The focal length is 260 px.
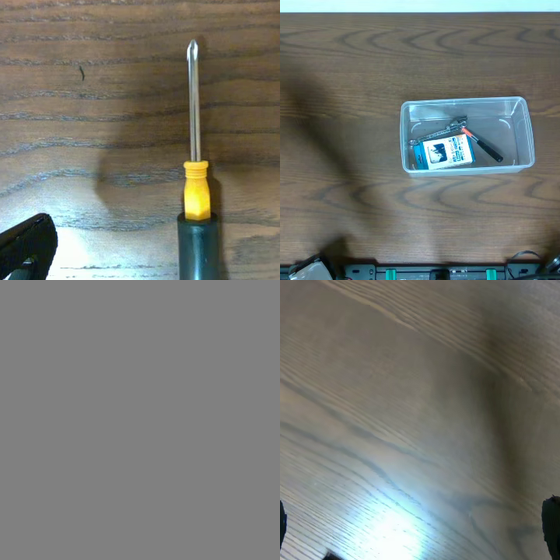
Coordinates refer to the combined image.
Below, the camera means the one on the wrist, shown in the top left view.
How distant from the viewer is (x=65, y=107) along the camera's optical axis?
0.123m

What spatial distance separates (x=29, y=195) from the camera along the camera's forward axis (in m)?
0.128

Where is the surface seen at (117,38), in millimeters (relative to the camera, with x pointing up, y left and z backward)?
(45, 9, -118)

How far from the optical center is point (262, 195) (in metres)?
0.114

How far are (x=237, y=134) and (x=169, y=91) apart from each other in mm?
36

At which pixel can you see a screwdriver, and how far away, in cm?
(197, 189), 10.6 cm

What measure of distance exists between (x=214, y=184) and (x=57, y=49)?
0.093m

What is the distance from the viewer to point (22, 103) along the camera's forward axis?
12.6cm

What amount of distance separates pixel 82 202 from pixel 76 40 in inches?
2.88

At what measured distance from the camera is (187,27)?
0.375ft

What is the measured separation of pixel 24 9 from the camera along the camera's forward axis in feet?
0.403

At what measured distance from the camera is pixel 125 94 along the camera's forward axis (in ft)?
0.392

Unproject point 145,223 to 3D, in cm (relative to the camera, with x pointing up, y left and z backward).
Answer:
(-3.9, -0.3, -12.2)

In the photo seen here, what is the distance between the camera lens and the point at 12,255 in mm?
78

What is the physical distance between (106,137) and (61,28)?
0.171ft
